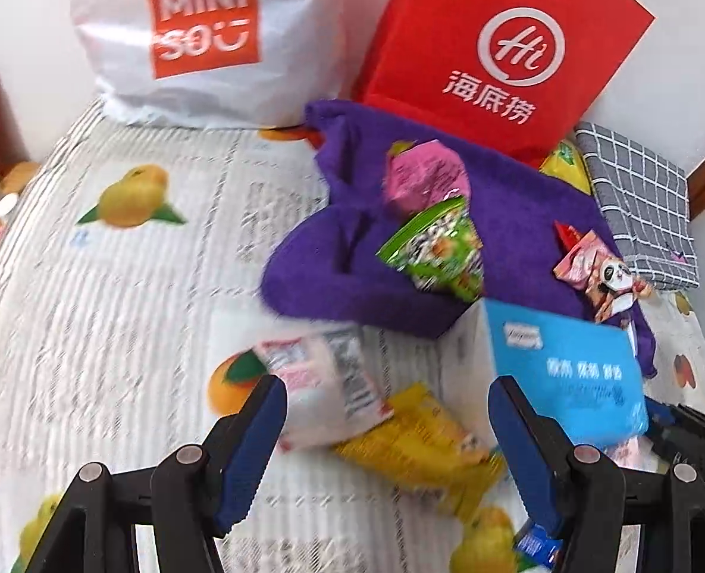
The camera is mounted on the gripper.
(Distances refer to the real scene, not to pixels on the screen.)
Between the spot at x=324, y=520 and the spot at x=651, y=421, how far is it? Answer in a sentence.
The spot at x=324, y=520 lies at a distance from the spot at x=651, y=421 of about 10.3 in.
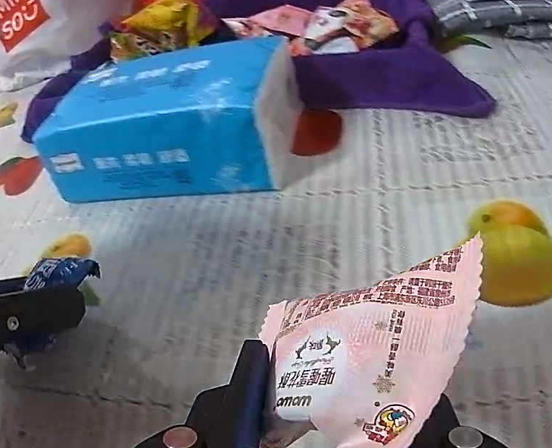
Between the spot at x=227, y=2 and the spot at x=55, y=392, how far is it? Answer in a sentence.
The spot at x=227, y=2 lies at a distance from the spot at x=55, y=392 of about 16.7 in.
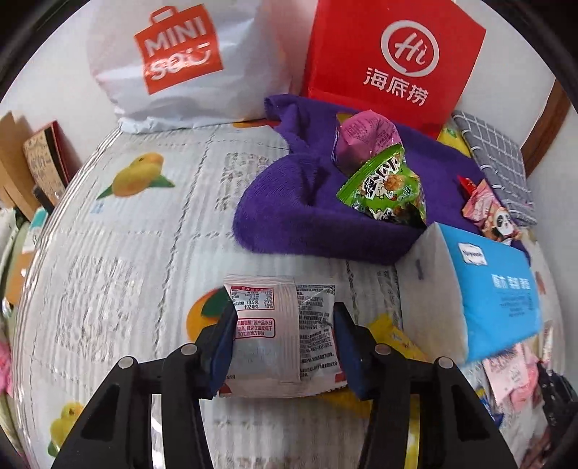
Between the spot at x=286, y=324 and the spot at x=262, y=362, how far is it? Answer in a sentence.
The spot at x=286, y=324 lies at a distance from the spot at x=262, y=362 of about 0.8 in.
